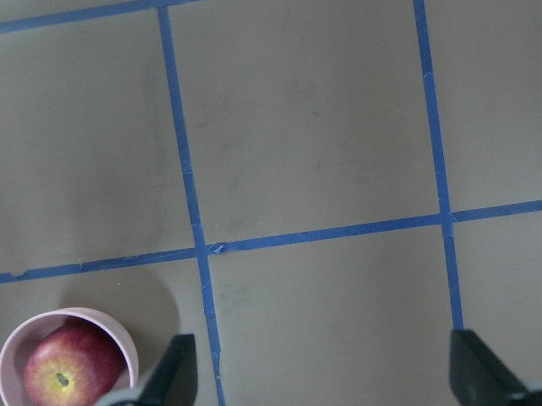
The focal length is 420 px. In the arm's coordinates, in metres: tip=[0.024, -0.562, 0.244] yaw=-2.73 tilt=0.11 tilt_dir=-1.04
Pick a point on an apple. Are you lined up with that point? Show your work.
Apple: at (76, 365)
Where the gripper would land: (308, 253)
Offset right in the picture: about -0.198 m
Offset up in the picture: about -0.083 m
Picture right, in the arm's axes = (cos(yaw), sin(yaw)) = (cos(-2.73), sin(-2.73)) = (-0.916, -0.400)
Picture up, in the arm's axes = (-sin(yaw), cos(yaw)) = (0.400, -0.916)
Move = offset right * picture right + offset up * picture up = -0.198 * (-0.916, -0.400) + (-0.083) * (0.400, -0.916) = (0.148, 0.155) m
Target = tip + move = (0.024, -0.562) + (0.148, 0.155) = (0.172, -0.407) m
Length of the move = sqrt(0.148^2 + 0.155^2) = 0.214 m
Lined up (within 0.02 m)? 0.214 >= 0.02, so no
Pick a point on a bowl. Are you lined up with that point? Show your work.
Bowl: at (31, 333)
Where the gripper would land: (308, 253)
Offset right in the picture: about -0.254 m
Offset up in the picture: about -0.064 m
Picture right, in the arm's axes = (cos(yaw), sin(yaw)) = (cos(-2.73), sin(-2.73)) = (-0.916, -0.400)
Picture up, in the arm's axes = (-sin(yaw), cos(yaw)) = (0.400, -0.916)
Move = offset right * picture right + offset up * picture up = -0.254 * (-0.916, -0.400) + (-0.064) * (0.400, -0.916) = (0.207, 0.160) m
Target = tip + move = (0.024, -0.562) + (0.207, 0.160) = (0.231, -0.402) m
Length of the move = sqrt(0.207^2 + 0.160^2) = 0.262 m
Lined up (within 0.02 m)? 0.262 >= 0.02, so no
